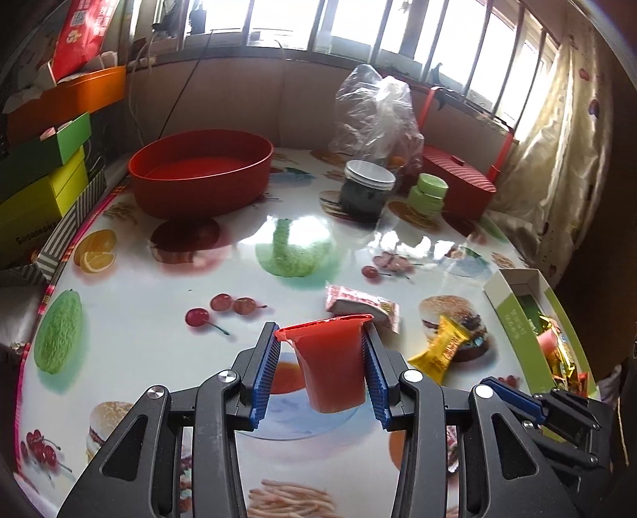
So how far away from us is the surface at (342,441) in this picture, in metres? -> Maybe 0.136 metres.
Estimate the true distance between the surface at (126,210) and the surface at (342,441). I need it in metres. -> They're about 0.356 metres apart.
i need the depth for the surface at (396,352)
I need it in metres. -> Depth: 0.092 metres.
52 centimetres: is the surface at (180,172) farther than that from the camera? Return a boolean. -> false
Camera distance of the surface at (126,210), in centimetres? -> It's about 25.1 centimetres away.
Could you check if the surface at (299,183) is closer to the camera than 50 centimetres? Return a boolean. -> true
